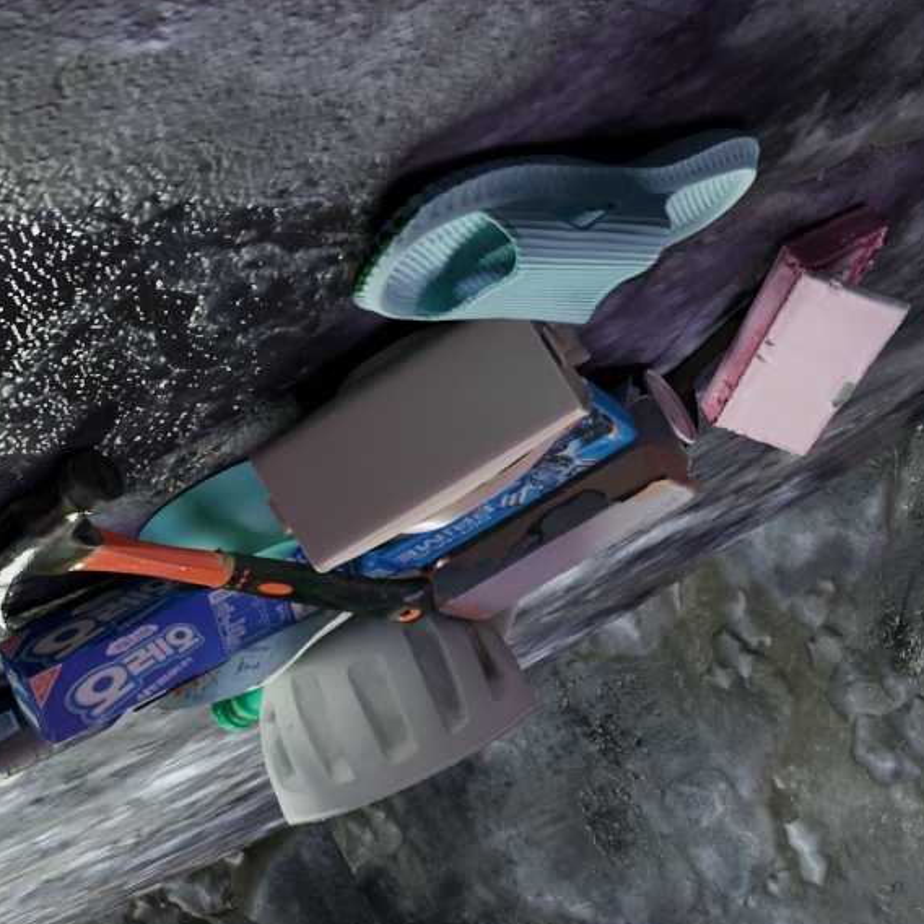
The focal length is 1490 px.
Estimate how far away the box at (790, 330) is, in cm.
117.6
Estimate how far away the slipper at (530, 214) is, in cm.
75.2
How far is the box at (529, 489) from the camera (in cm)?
112.8
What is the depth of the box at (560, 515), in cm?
114.7
